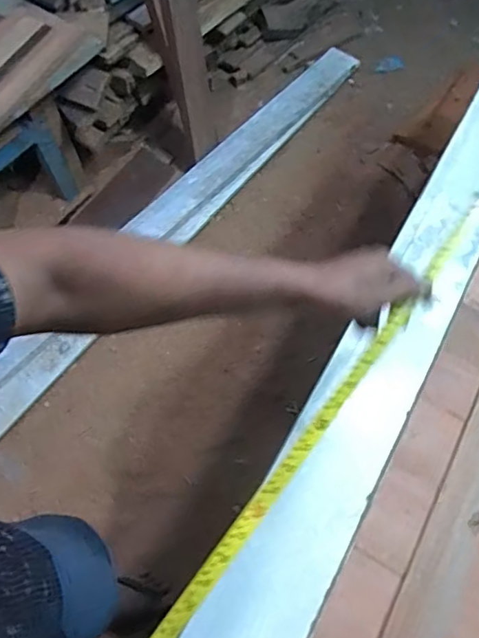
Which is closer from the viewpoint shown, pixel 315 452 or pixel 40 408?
pixel 315 452

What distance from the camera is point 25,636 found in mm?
461

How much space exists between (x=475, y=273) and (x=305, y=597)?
1.858 feet

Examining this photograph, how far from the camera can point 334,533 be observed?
667 mm

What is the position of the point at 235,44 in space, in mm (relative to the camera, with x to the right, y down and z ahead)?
(-22, -1065, 2196)

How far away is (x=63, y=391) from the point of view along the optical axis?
155.2cm

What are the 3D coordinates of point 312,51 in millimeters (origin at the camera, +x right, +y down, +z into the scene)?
(287, -1083, 2316)

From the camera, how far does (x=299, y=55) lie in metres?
2.285

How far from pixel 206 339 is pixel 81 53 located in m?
0.849

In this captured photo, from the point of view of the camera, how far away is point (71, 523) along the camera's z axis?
0.785m

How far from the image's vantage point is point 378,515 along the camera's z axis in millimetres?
727

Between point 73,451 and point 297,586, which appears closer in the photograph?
point 297,586

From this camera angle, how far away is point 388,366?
2.541 ft

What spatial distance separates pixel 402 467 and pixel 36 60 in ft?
4.384

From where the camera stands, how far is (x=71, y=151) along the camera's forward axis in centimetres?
172.9

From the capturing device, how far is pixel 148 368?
1614mm

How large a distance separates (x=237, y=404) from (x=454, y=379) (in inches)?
32.25

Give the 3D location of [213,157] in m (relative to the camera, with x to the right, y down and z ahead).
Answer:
(-0.093, -0.545, 1.892)

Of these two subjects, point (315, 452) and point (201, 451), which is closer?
point (315, 452)

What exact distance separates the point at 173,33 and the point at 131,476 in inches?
50.90

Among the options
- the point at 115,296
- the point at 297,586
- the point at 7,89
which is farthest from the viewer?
the point at 7,89

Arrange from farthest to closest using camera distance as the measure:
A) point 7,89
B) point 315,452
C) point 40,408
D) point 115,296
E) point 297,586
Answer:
point 40,408, point 7,89, point 315,452, point 297,586, point 115,296

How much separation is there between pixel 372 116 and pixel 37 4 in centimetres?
120.9
